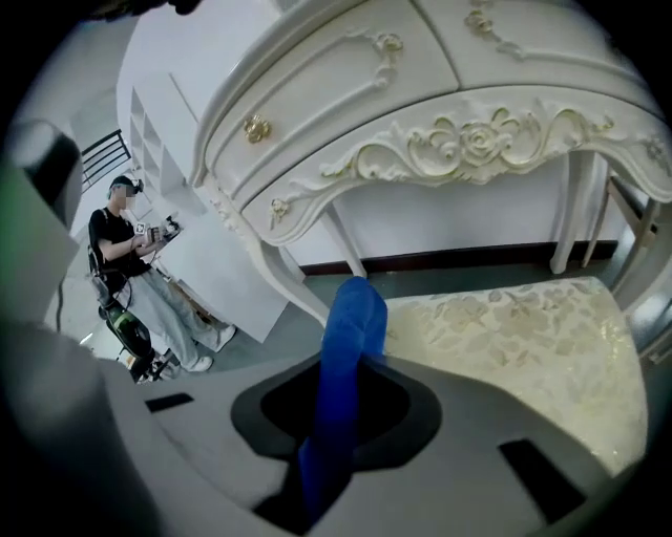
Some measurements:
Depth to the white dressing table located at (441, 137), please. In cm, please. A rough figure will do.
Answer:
10 centimetres
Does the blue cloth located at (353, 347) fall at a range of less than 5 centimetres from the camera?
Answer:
nope
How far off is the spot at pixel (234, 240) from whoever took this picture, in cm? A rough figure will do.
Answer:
78 centimetres
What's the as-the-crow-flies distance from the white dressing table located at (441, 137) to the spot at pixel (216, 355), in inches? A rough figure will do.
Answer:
64 inches
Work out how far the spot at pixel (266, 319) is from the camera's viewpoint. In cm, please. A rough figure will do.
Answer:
91 centimetres
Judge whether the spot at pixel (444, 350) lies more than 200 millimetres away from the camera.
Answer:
nope
